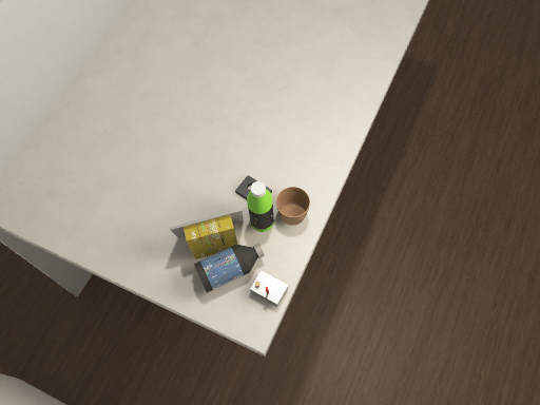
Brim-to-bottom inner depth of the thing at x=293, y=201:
6.0 centimeters
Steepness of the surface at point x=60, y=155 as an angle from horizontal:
0°
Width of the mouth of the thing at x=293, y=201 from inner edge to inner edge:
7.2 centimeters
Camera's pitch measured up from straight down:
25°
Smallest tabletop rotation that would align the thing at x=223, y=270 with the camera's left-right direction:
26°
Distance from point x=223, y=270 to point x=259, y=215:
13.9 centimeters
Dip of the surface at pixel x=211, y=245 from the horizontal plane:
90°
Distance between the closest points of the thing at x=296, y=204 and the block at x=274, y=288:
12.6 centimeters
